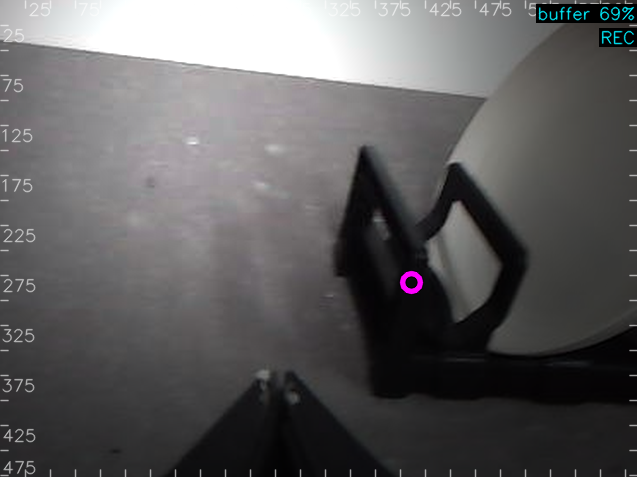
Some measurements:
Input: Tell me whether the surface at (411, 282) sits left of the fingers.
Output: No
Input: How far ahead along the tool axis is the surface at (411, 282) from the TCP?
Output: 8.1 inches
